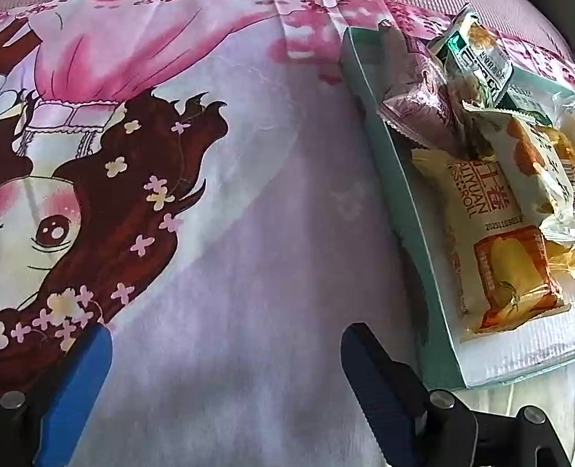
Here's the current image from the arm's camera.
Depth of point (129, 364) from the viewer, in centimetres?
around 12.8 cm
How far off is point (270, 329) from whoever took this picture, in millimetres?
around 145 mm
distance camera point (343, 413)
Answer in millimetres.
around 132 mm
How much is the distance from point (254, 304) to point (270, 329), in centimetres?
around 1.3 cm
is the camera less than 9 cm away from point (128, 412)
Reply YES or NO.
NO
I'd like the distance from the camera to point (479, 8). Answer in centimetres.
around 38.1 cm
